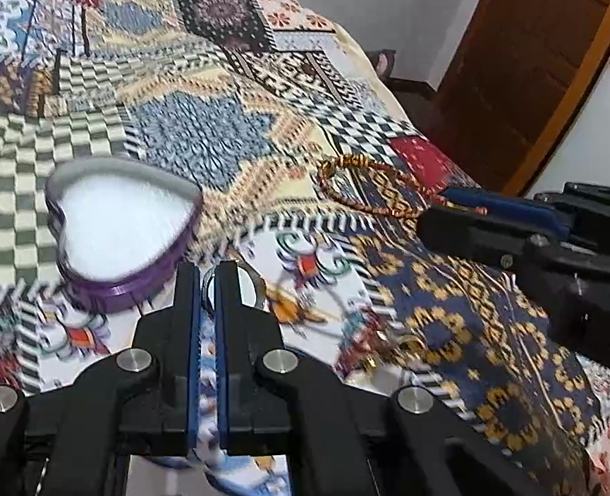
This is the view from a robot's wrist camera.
> How far from the camera would you say the surface at (87, 95) is? Use mm.
Measured from the camera, the surface at (87, 95) is 378 mm away.
> Can you tell how far the surface at (132, 224) is from the camera? Use mm.
The camera is separated from the surface at (132, 224) by 246 mm.
> If I'm looking through this camera, how far away is the surface at (363, 429)? Use mm.
The surface at (363, 429) appears at a camera distance of 75 mm.
> Is the surface at (359, 411) less than 36 mm out from the lens? Reply YES or NO.
NO
> Quick check: how far is the surface at (132, 224) from the surface at (271, 398)? Use mm.
As the crow flies, the surface at (132, 224) to the surface at (271, 398) is 198 mm.
> Tell me the distance from the viewpoint to the surface at (172, 327). Use mm.
In camera coordinates, the surface at (172, 327) has a depth of 91 mm.
